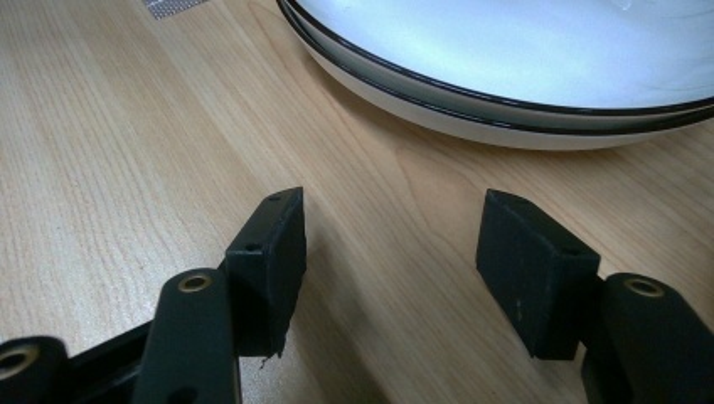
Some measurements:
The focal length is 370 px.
At what distance from the camera does the spot at pixel (95, 165) appear in cm?
Answer: Close to 12.6 centimetres.
So how far away from us is the spot at pixel (26, 106) in this picture in cm?
Answer: 14.0 centimetres, roughly.
I want to know how far the spot at pixel (334, 21) is from the spot at pixel (618, 54). I need it in cm.
Answer: About 10.6 centimetres.
distance from camera to the spot at pixel (320, 238) in cm?
Answer: 11.2 centimetres, roughly.
